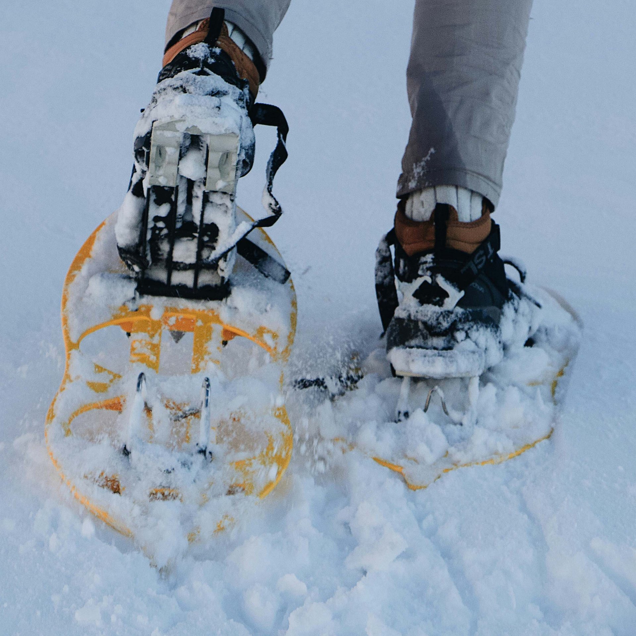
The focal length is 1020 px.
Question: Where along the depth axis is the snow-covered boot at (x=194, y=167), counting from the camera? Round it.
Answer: 93 cm

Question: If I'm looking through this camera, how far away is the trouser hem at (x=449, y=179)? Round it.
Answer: 103 cm

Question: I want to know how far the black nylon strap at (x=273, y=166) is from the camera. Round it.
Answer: 100 cm

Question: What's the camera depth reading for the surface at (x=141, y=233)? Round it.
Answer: 96 cm

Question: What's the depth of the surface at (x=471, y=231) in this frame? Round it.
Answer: 102 cm

